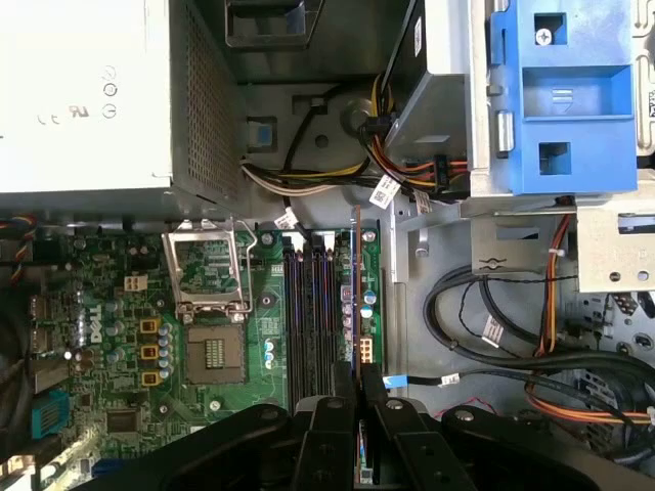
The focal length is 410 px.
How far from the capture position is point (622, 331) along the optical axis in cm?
25.8

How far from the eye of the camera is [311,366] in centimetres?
28.1

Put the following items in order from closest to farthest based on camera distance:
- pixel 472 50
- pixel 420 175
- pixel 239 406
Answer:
pixel 472 50 < pixel 420 175 < pixel 239 406

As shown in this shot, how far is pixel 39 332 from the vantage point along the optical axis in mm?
279

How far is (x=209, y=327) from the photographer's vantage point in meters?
0.28

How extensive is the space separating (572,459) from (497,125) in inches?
4.04

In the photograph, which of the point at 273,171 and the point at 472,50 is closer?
the point at 472,50

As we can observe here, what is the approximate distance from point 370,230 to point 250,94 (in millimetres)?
133

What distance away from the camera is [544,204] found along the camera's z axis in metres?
0.15

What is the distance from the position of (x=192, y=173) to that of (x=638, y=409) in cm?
28.2

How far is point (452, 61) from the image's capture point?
143 mm

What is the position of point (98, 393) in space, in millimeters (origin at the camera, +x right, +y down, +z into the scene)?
(-163, 102, 284)

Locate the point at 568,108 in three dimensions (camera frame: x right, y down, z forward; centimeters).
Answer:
(8.4, -4.9, 13.9)

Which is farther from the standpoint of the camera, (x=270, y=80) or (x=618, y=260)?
(x=270, y=80)

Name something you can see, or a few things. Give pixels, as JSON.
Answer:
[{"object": "ram", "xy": [355, 296]}]

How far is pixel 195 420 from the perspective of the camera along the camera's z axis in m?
0.28

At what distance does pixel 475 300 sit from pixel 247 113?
21.8cm

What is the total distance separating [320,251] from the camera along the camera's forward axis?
10.88 inches
